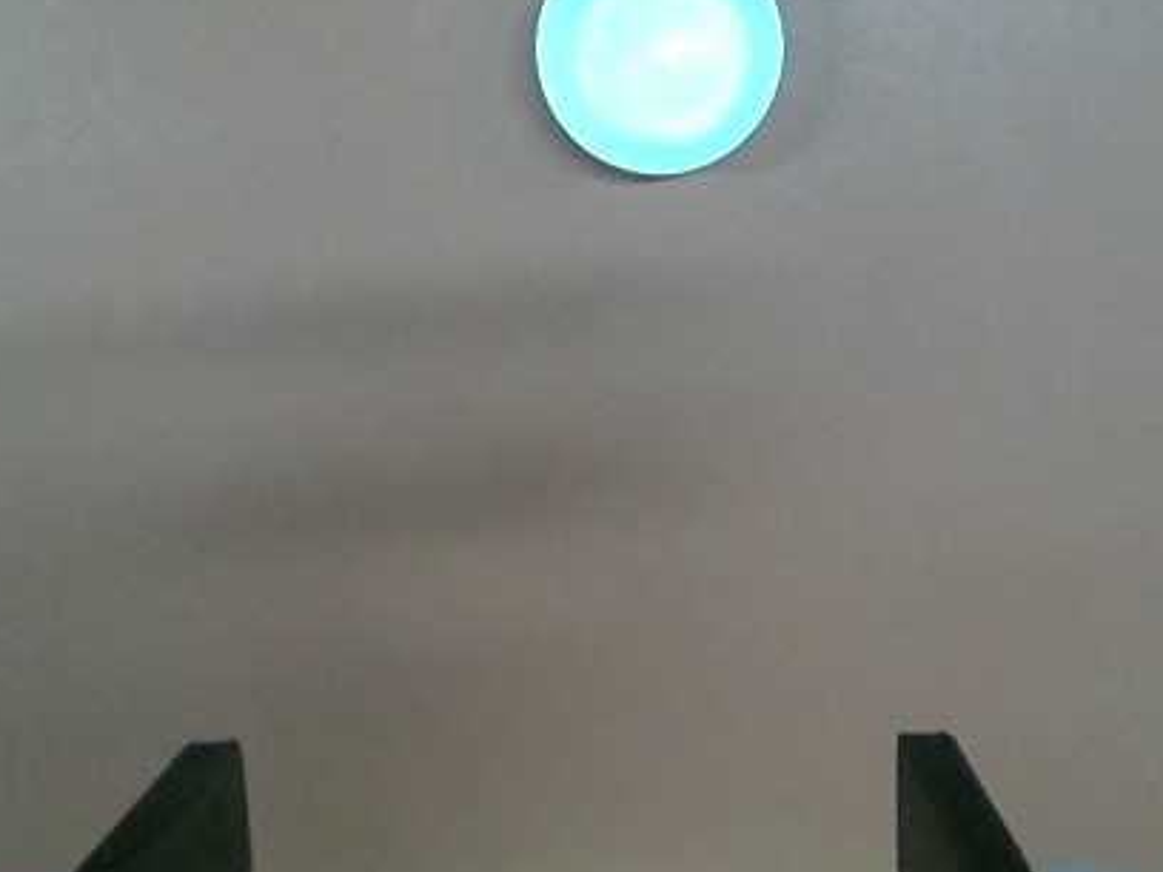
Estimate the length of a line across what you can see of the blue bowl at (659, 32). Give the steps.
Real span ≈ 12.3 cm
Edge pixels: (537, 48), (782, 48)
Span in pixels = 782 - 537 = 245 px
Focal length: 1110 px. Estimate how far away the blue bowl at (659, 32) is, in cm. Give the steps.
Depth = focal length * real span / span in pixels = 1110 * 12.3 / 245 = 55.7 cm
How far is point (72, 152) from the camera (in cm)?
59.4
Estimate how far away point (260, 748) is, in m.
0.656
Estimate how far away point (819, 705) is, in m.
0.638
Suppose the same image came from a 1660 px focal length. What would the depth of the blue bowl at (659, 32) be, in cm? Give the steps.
Depth = focal length * real span / span in pixels = 1660 * 12.3 / 245 = 83.3 cm
